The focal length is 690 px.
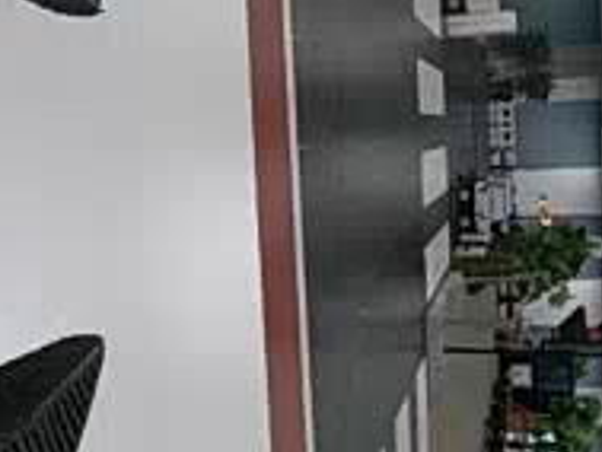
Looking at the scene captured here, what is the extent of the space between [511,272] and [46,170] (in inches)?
344.83

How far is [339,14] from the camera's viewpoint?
3.99m

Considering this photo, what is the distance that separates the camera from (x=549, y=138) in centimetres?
1184.2

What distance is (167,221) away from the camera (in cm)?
52.3

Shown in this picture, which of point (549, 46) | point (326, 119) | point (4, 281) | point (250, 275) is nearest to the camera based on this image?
point (4, 281)

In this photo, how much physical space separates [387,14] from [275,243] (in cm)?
294.8

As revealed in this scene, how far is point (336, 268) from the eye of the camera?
12.668 ft

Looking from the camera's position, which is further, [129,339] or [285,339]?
[285,339]

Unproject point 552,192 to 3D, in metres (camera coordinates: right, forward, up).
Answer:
(4.510, 11.986, 0.595)

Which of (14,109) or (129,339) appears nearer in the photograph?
(14,109)

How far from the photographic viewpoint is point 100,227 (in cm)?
44.7

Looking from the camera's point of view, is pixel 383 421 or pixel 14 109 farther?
pixel 383 421

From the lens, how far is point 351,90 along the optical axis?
166.32 inches

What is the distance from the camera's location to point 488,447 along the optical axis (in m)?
11.47

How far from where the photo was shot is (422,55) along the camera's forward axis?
22.681 feet

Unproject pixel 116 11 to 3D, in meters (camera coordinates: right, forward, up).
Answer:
(-0.121, 0.461, 0.143)

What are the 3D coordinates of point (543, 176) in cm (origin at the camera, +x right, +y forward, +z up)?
(433.9, 1198.4, 88.1)

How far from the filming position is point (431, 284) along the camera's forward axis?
6976mm

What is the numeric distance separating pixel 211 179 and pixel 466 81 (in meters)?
10.58

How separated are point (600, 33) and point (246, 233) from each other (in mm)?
12201

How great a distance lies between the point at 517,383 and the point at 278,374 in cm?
1090.2

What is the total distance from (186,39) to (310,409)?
3020mm

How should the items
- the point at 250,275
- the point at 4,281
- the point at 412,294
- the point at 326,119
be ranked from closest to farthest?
1. the point at 4,281
2. the point at 250,275
3. the point at 326,119
4. the point at 412,294
